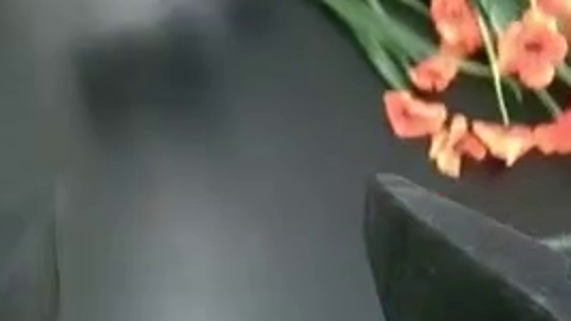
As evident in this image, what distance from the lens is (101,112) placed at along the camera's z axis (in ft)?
1.50

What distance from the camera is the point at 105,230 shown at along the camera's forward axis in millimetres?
424

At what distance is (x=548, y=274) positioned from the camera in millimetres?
78

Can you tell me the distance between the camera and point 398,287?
0.10 meters

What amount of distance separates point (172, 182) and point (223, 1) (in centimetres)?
14.2

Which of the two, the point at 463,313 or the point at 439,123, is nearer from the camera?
the point at 463,313

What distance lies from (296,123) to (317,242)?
0.08m

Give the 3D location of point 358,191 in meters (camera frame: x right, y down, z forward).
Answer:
(0.041, 0.017, 0.431)

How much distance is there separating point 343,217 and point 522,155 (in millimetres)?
112

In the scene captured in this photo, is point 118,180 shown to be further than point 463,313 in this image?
Yes

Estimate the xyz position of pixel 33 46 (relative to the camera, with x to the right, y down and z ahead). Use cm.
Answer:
(-18.4, -8.3, 48.0)

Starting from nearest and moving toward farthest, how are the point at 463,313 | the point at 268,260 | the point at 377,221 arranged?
the point at 463,313 → the point at 377,221 → the point at 268,260

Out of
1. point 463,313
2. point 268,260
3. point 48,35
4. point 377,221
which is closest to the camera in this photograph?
point 463,313

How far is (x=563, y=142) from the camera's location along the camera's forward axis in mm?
425

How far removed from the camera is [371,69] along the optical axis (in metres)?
0.46

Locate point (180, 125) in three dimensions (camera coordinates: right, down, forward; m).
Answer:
(-0.069, -0.023, 0.451)

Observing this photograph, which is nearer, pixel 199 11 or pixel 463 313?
pixel 463 313

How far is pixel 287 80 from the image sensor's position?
0.46 metres

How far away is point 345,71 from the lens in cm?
46.3

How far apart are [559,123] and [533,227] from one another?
0.06m

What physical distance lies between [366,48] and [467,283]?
391mm

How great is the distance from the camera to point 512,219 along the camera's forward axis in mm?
422

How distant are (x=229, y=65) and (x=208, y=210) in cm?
10.4
